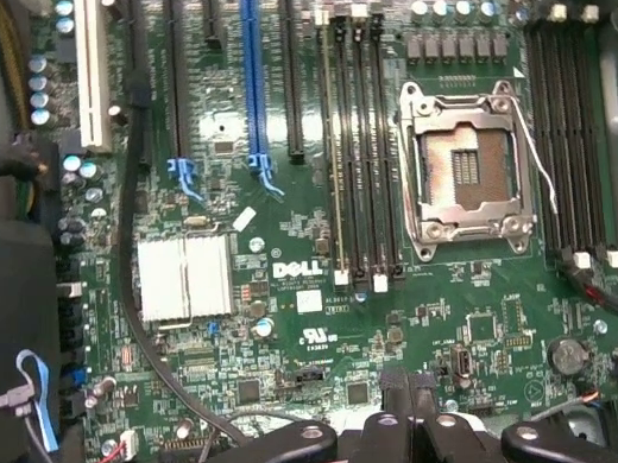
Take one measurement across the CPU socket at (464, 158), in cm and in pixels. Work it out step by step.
Physical span ≈ 8.3 cm
Endpoints: (459, 96), (471, 240)
Apparent span = √((471 - 459)² + (240 - 96)²) = 144 px
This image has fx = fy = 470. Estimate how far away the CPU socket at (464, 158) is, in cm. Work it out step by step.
Distance = focal length · physical span / apparent span = 470 · 8.3 / 144 = 27.1 cm
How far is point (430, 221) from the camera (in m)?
0.263
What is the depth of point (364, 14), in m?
0.249
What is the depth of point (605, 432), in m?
0.291
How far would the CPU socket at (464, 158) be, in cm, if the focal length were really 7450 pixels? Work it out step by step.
Distance = focal length · physical span / apparent span = 7450 · 8.3 / 144 = 429.4 cm
